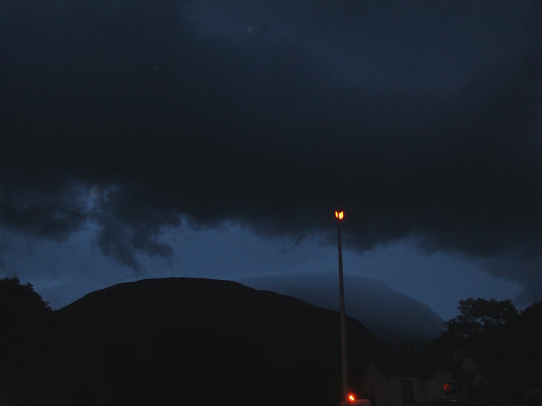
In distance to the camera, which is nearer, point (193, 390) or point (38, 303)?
point (193, 390)

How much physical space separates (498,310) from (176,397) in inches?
1183

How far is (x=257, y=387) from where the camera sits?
77.1m

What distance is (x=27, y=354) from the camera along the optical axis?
52.7m

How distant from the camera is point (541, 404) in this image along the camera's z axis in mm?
25656

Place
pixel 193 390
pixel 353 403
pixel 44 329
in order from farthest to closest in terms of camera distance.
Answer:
pixel 44 329, pixel 193 390, pixel 353 403

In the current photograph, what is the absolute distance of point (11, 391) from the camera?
4834 cm

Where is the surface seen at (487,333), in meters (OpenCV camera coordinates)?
(11.91, 7.20, 28.66)

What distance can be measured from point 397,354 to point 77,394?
35901 mm

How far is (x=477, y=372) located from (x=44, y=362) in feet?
144

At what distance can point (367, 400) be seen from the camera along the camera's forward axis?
25.0m

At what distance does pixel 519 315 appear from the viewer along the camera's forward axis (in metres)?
29.1

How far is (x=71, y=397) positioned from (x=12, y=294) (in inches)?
500

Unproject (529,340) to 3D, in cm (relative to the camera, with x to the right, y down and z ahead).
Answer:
(1361, 724, 2745)

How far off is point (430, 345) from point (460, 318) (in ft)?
13.3

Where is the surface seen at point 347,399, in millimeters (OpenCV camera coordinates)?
(2765, 7082, 18781)

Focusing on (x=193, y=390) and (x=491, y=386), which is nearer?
(x=491, y=386)

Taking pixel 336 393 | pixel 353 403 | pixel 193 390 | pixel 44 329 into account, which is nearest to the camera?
pixel 353 403

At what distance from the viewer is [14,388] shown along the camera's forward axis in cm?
4919

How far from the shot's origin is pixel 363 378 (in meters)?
61.0

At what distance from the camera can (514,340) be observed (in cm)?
2759

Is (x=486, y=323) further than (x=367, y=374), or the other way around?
(x=367, y=374)

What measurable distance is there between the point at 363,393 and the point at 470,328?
3405 cm
